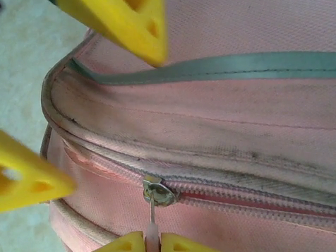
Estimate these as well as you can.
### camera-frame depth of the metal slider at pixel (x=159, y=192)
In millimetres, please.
Estimated at 108mm.

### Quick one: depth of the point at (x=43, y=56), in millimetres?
Roughly 356mm.

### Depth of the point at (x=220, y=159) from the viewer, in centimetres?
Maybe 10.6cm.

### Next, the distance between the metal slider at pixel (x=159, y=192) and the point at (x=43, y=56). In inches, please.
About 12.5in.

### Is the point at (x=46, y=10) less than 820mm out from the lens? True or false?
True.

